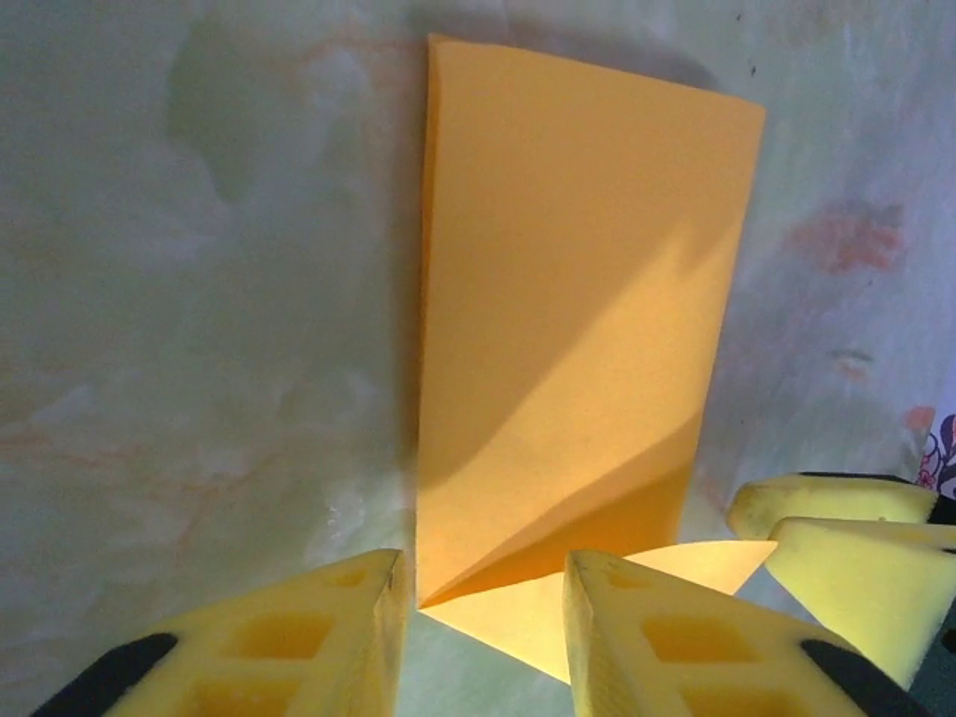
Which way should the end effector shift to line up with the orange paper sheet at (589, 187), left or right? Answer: Pretty sure it's right.
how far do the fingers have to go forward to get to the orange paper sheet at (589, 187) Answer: 4.5 centimeters along the approach axis.
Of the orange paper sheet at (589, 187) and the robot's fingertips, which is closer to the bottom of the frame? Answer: The robot's fingertips are nearer the bottom of the frame than the orange paper sheet at (589, 187).
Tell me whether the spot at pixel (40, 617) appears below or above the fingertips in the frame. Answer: The spot at pixel (40, 617) appears below the fingertips in the frame.
